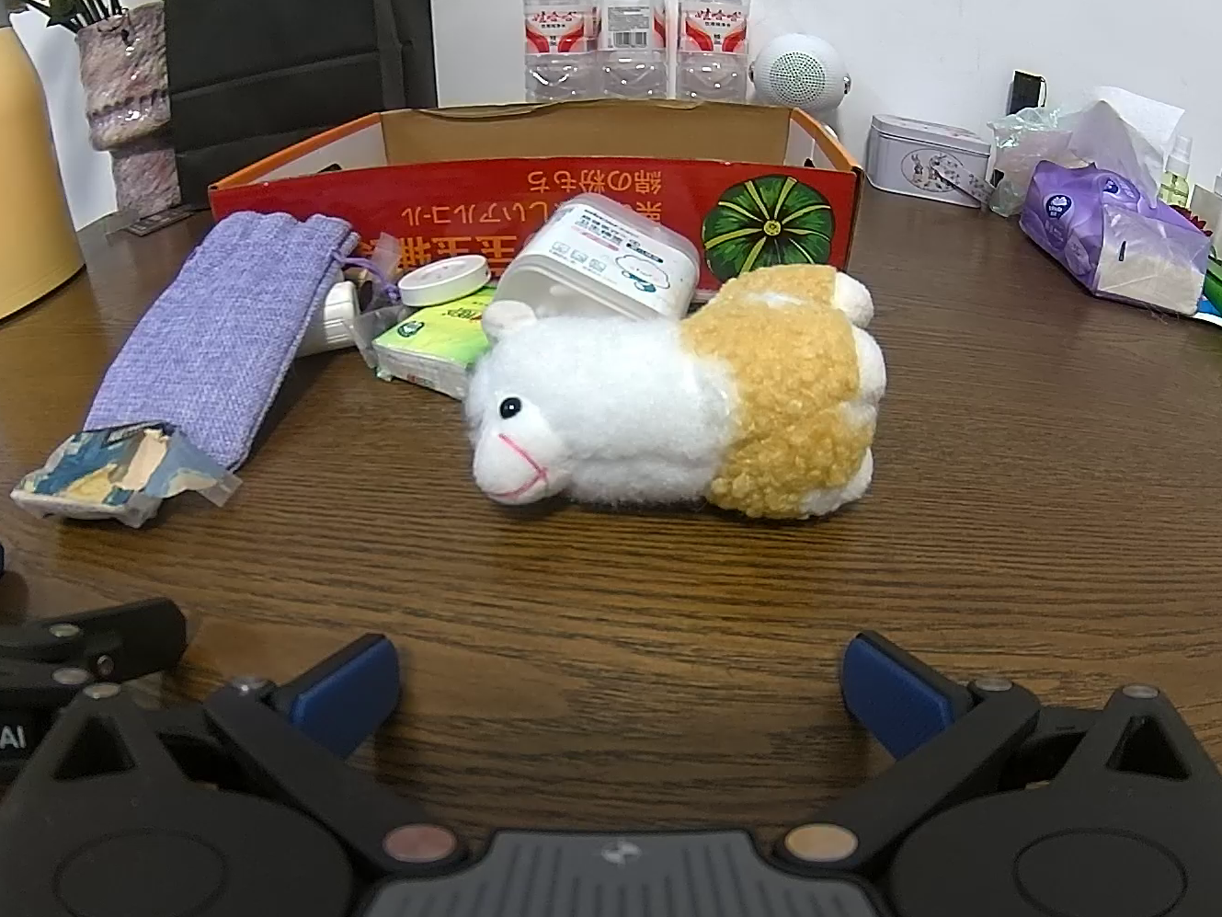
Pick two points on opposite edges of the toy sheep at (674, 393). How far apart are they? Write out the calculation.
True size: about 11.6 cm
Edges: (468, 393), (885, 393)
Apparent size = 885 - 468 = 417 px
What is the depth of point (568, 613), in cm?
17.3
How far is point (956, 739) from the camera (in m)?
0.07
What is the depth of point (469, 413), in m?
0.20
